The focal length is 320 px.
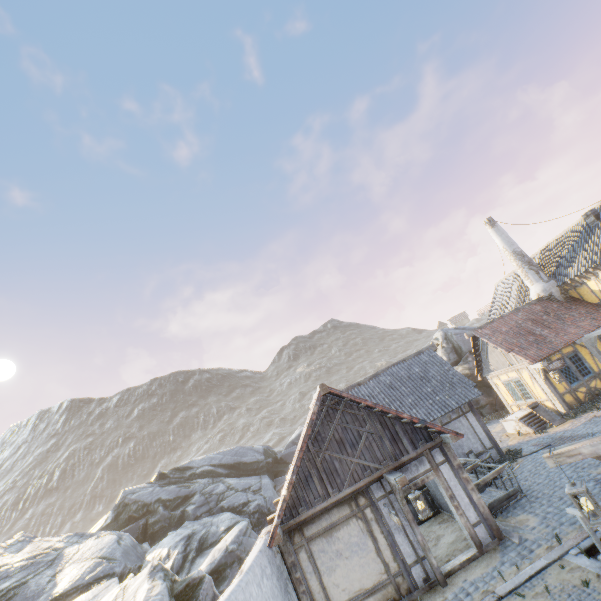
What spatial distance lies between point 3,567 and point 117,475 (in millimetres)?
74852

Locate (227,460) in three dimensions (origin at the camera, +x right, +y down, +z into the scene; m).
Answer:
(-6.33, 14.06, 27.70)

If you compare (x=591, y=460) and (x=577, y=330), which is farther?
(x=577, y=330)

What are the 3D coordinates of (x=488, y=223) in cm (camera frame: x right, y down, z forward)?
(1330, -535, 2255)

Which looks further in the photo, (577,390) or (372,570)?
(577,390)

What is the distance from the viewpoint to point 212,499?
2247 cm

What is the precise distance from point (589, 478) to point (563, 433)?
5.11 metres

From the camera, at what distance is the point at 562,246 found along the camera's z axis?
68.8 feet

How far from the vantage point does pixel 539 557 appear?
761cm

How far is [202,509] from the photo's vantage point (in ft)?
70.4

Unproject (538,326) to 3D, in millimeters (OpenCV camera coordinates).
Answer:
(13652, 1558, 18135)

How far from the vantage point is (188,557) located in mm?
15731

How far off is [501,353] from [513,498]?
9602 millimetres

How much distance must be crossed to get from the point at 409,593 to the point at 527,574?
10.0 ft

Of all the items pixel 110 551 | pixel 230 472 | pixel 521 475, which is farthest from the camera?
pixel 230 472

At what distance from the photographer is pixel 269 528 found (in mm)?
9602

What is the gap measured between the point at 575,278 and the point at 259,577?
21.9m

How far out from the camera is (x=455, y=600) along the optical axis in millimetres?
7618

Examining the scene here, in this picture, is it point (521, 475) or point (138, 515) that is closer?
point (521, 475)

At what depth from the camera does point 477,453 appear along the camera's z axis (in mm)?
14260

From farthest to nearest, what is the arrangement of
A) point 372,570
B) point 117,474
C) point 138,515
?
1. point 117,474
2. point 138,515
3. point 372,570

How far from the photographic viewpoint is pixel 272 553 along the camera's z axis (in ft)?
28.7

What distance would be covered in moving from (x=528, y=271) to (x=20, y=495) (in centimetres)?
11094
